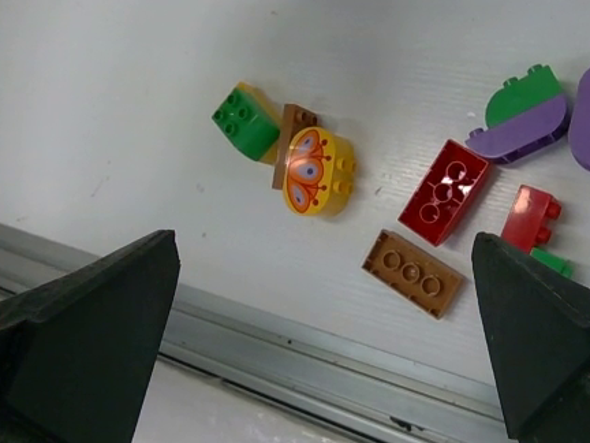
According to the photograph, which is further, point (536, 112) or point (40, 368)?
point (536, 112)

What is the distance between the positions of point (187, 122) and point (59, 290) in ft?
1.288

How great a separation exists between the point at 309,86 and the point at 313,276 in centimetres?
14.7

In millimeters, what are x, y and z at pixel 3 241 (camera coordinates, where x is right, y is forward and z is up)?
(-319, 620, -20)

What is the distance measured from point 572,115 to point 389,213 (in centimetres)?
13.9

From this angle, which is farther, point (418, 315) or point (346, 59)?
point (346, 59)

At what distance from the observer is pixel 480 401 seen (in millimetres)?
346

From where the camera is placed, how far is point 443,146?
1.102ft

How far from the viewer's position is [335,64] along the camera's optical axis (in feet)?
1.332

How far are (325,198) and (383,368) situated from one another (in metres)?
0.126

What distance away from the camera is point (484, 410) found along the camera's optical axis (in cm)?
34.5

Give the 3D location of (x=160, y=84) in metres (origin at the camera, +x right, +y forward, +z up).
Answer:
(-0.124, 0.501, 0.128)

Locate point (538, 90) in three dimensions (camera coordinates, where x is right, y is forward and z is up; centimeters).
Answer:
(14.3, 29.9, 7.7)

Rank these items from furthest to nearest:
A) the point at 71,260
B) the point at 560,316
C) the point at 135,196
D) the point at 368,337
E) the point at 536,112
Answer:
the point at 71,260 → the point at 135,196 → the point at 368,337 → the point at 536,112 → the point at 560,316

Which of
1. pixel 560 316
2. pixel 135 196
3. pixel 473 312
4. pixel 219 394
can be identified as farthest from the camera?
pixel 135 196

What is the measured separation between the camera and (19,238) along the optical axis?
0.600 m

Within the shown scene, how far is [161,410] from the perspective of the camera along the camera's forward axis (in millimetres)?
469

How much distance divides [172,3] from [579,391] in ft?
1.652

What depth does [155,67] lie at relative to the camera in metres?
0.505

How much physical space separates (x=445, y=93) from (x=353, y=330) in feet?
0.589

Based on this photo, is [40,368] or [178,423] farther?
[178,423]

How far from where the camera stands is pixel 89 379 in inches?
4.16

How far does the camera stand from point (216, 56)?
1.534 ft
